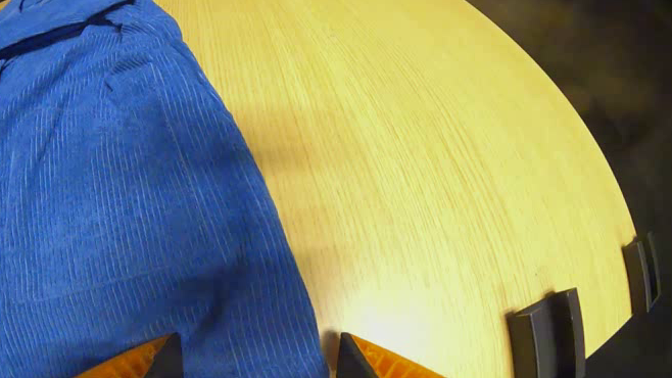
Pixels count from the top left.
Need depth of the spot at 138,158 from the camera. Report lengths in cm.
roughly 15.2cm
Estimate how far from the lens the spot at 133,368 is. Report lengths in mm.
roughly 88mm
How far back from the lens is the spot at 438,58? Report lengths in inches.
roughly 10.4in
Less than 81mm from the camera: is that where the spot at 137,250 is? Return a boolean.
false
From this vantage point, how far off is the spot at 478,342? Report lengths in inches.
roughly 5.9in
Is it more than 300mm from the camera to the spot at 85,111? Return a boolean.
false
